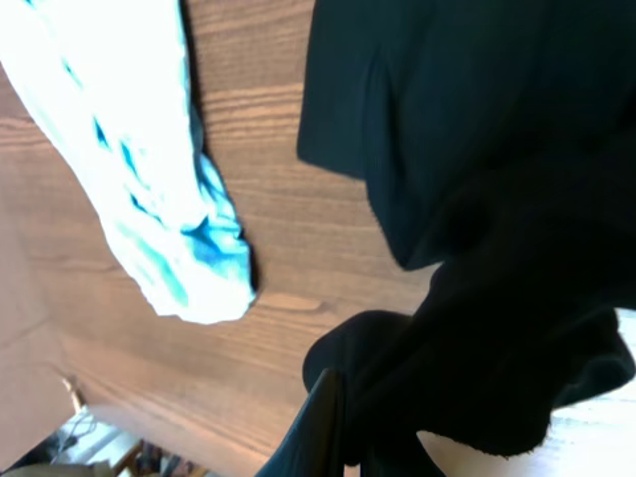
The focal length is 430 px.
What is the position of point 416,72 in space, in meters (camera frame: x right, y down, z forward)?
(0.051, -0.085, 0.217)

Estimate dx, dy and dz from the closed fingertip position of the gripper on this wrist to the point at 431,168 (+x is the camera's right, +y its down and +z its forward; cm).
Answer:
(5.4, -7.2, 13.5)

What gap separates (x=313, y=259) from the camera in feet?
1.08

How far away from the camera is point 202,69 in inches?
12.81

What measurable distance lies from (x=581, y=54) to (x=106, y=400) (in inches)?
26.92

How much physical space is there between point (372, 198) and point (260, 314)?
18.2 cm

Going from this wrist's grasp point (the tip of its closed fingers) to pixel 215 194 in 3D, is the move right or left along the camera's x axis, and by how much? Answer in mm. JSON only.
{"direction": "left", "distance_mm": 88}

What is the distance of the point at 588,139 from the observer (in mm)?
194

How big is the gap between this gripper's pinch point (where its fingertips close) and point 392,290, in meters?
0.21

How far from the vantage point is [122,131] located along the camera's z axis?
361 millimetres

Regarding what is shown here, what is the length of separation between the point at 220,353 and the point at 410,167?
0.29m

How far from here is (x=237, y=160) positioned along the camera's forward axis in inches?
13.25

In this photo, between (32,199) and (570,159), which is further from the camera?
(32,199)

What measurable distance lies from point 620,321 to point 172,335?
0.41 meters

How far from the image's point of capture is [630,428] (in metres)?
0.24

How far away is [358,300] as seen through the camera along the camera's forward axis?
0.32 meters

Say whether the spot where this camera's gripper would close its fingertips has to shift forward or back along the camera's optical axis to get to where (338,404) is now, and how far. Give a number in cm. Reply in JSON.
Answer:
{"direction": "back", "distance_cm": 1.9}

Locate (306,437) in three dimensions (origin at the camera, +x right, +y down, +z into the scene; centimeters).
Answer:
(-0.2, 3.0, 6.4)

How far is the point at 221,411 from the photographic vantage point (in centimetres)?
47.6

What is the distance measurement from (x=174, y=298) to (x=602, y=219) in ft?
1.11

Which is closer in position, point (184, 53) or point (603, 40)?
point (603, 40)

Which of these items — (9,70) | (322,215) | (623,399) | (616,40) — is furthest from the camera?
(9,70)

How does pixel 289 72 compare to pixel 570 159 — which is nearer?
pixel 570 159

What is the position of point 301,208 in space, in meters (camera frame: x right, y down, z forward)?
(-0.011, -0.022, 0.319)

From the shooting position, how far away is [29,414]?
625mm

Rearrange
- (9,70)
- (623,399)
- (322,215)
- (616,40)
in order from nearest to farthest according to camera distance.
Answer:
(616,40) → (623,399) → (322,215) → (9,70)

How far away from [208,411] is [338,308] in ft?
0.83
